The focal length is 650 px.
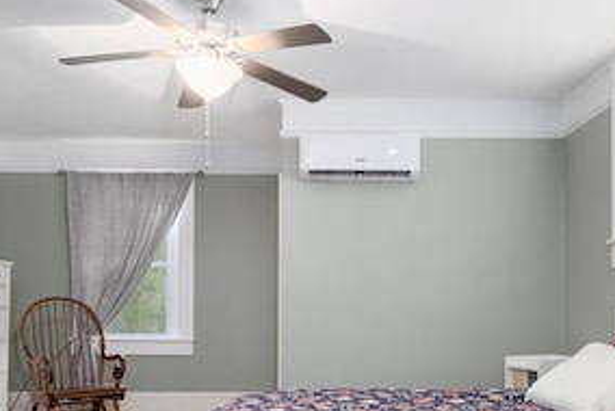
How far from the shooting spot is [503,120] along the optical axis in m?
4.57

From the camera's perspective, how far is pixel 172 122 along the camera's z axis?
5.16 m

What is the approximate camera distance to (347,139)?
4.46 meters

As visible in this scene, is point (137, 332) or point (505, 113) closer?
point (505, 113)

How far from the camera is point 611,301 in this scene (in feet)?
12.0

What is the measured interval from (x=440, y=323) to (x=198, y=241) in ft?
7.83

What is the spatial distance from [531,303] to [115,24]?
308cm

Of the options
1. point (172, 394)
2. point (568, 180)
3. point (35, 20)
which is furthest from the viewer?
point (172, 394)

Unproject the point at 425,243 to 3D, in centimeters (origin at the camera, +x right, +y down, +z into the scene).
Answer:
(82, 28, 447)

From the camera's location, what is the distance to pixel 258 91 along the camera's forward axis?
4485mm

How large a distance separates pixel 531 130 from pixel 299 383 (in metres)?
2.37

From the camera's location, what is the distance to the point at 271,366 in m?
5.55

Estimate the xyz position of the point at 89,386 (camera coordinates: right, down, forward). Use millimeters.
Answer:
(-1809, 1517, 5299)

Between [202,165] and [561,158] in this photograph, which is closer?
[561,158]

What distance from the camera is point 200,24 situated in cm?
300

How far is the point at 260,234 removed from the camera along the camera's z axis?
5756mm

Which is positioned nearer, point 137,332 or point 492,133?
point 492,133

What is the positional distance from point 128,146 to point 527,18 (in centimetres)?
362

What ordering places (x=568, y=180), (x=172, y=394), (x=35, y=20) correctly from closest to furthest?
(x=35, y=20) < (x=568, y=180) < (x=172, y=394)

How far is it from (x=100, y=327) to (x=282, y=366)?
178 cm

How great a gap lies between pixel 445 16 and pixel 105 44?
1.79 metres

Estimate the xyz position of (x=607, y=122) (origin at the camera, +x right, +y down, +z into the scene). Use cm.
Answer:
(177, -47, 388)

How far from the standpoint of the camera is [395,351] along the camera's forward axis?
4364mm
